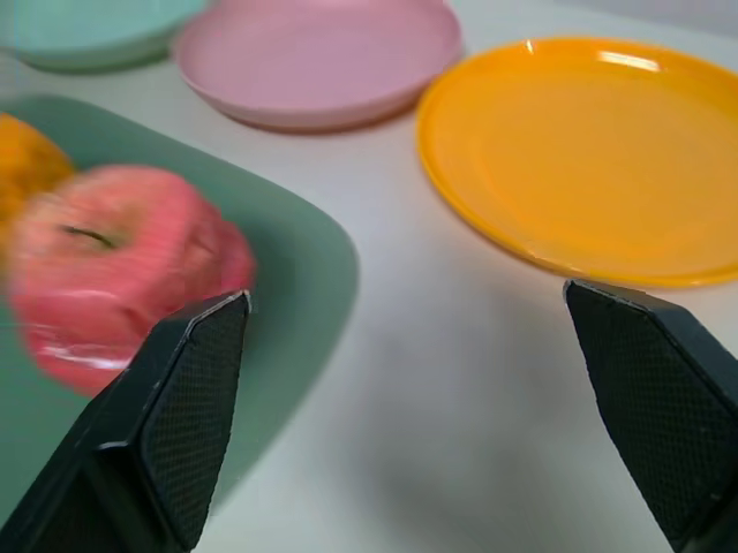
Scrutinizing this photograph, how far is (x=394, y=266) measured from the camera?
8.28 inches

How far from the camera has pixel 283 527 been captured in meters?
0.145

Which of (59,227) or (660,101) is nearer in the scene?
(59,227)

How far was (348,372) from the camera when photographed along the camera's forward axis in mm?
179

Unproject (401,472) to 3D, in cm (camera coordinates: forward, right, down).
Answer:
(15.4, 1.3, 6.7)

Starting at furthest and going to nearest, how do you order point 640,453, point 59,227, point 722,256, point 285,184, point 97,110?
point 97,110, point 285,184, point 722,256, point 59,227, point 640,453

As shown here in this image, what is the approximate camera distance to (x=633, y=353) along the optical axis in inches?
3.03

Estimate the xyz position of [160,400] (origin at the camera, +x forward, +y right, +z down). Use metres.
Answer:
(0.061, -0.027, 0.017)

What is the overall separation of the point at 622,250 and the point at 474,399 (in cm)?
10.2

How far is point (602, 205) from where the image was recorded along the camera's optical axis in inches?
8.80

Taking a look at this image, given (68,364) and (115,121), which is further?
(115,121)

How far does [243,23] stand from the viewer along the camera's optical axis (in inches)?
14.14

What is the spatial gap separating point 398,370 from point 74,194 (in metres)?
0.130

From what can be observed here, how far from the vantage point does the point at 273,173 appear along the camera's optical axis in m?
0.256

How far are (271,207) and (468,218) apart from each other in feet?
0.329

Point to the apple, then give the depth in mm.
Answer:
[120, 270], 130 mm

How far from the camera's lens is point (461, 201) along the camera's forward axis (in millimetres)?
220

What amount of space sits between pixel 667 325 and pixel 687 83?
277 millimetres
